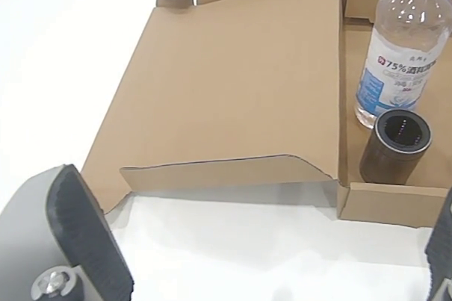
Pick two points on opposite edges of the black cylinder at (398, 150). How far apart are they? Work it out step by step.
Actual span ≈ 4.6 cm
Edges: (369, 138), (418, 159)
Span in the image = sqrt((418 - 369)^2 + (159 - 138)^2) = 53 px
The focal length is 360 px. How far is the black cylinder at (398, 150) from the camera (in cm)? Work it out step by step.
Distance = focal length * actual span / span in the image = 360 * 4.6 / 53 = 31.2 cm
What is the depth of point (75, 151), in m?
0.401
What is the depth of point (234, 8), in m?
0.480
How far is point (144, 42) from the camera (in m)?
0.482
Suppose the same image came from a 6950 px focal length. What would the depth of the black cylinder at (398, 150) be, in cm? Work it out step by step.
Distance = focal length * actual span / span in the image = 6950 * 4.6 / 53 = 603.2 cm
